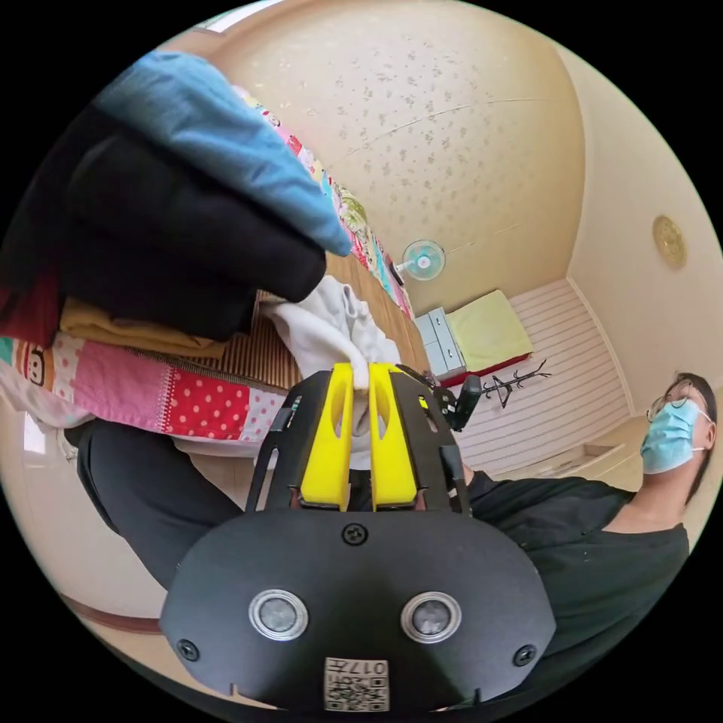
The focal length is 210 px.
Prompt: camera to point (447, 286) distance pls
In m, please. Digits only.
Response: 3.40

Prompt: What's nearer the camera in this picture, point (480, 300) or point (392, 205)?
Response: point (392, 205)

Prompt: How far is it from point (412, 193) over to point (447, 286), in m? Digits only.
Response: 1.84

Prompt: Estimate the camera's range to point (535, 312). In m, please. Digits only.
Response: 3.36

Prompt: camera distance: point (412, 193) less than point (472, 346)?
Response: Yes.

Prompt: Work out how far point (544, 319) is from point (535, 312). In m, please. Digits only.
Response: 0.26

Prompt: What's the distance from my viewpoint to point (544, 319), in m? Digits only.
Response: 3.23

